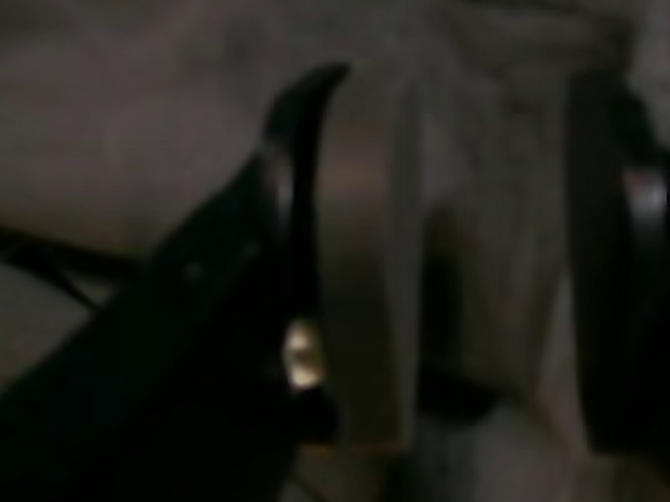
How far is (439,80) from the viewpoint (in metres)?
0.132

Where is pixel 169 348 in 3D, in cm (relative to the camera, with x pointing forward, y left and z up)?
(7.5, 1.3, -0.7)

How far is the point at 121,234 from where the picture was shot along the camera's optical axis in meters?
0.155

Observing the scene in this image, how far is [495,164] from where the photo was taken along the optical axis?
131mm

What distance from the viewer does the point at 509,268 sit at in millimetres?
133

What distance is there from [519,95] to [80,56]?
3.00 inches

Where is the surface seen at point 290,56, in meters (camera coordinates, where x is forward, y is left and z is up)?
(0.143, 0.007, 0.031)

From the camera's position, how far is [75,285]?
0.559 feet

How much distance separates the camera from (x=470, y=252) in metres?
0.135

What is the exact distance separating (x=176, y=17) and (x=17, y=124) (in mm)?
34

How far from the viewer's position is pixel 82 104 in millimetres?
157

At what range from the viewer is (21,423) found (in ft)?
0.225

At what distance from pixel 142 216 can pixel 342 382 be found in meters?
0.069

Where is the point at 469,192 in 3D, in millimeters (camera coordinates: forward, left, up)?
(134, -21, 9)

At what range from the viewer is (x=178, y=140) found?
0.151m
